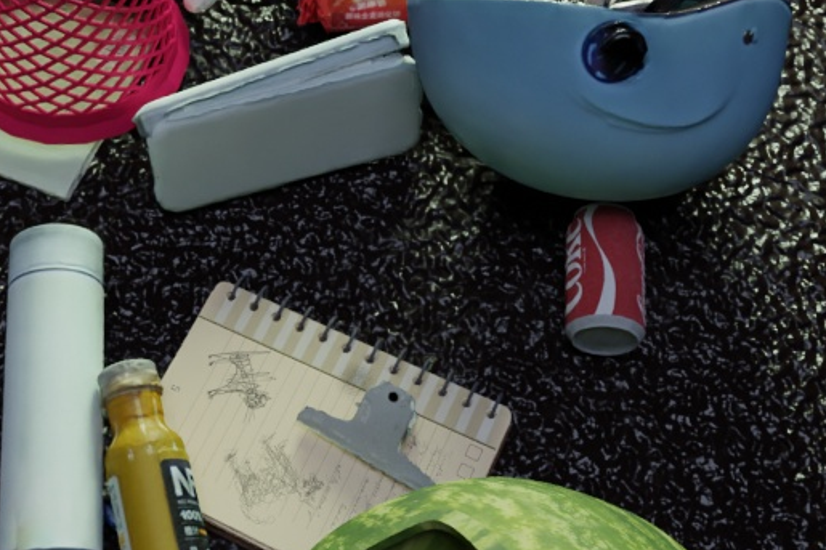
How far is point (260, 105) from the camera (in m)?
1.012
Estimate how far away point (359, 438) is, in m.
0.929
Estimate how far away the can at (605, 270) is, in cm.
101.9
